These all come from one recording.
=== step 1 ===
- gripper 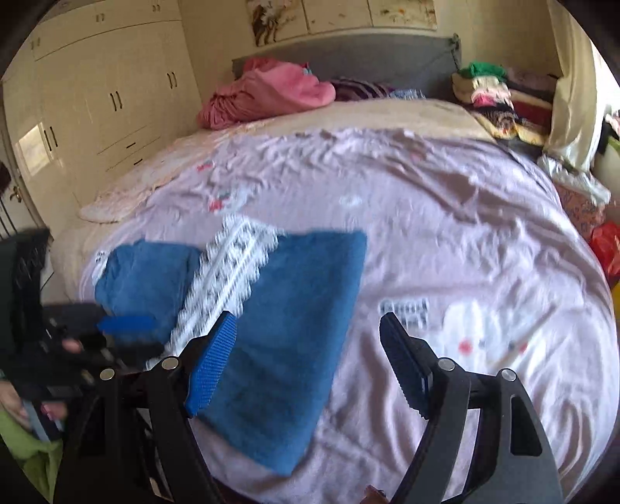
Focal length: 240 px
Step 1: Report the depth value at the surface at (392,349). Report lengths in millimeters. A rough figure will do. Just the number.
92
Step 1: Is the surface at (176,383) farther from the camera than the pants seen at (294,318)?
No
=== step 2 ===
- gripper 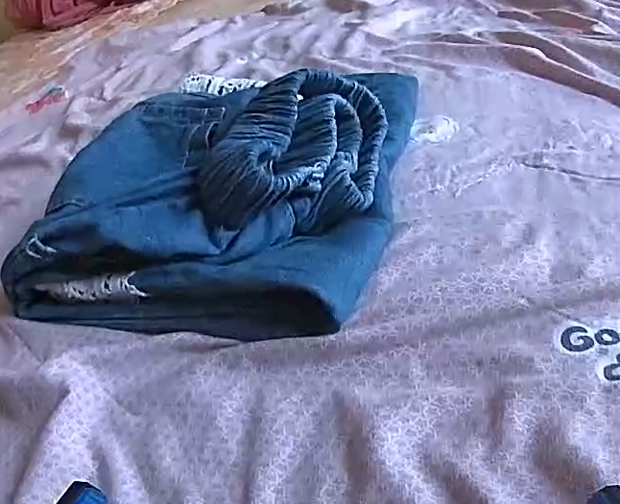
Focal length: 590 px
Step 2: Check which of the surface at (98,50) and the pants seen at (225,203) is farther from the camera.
surface at (98,50)
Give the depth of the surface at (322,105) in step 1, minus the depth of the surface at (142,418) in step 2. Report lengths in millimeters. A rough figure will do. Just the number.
1028
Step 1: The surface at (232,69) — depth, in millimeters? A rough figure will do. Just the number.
1825
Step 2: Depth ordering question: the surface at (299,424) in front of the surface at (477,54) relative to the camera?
Yes
